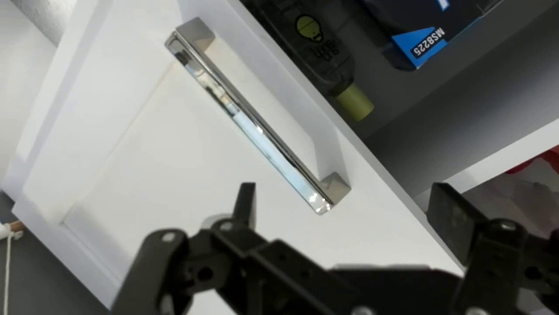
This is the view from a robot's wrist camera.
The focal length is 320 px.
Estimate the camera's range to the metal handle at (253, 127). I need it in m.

Approx. 0.188m

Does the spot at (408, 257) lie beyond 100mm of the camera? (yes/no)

Yes

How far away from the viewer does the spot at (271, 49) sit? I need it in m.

Approx. 0.198m

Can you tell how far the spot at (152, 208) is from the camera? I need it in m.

Approx. 0.308m

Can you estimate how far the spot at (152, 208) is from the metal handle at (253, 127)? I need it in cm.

Approx. 17.4cm

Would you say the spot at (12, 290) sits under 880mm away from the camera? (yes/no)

Yes

